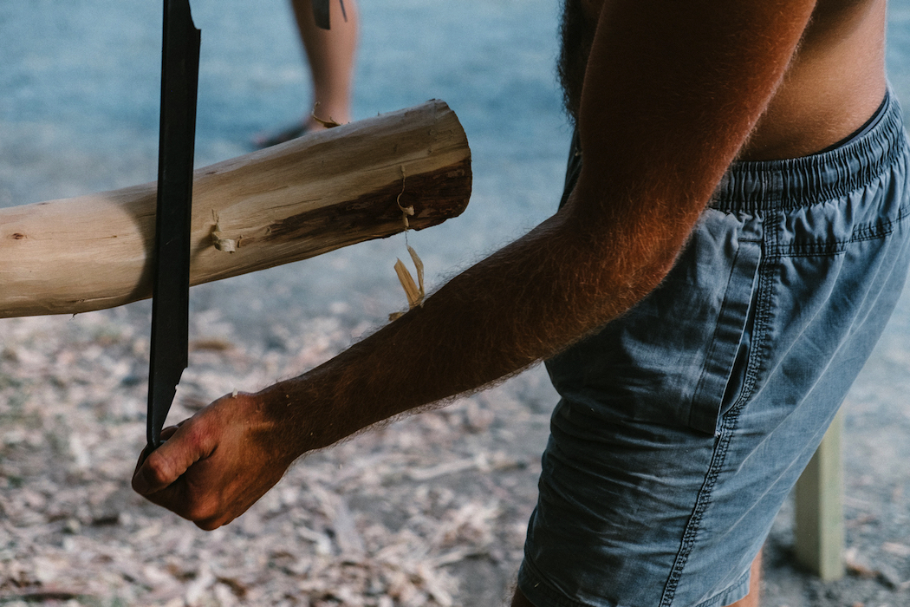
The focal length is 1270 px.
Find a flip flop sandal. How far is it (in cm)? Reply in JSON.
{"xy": [279, 135], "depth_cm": 388.0}
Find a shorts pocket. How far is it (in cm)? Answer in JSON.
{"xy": [727, 342], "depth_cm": 122.7}
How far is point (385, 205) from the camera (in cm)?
122.7
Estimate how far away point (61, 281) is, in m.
1.138
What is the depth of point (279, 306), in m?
3.004
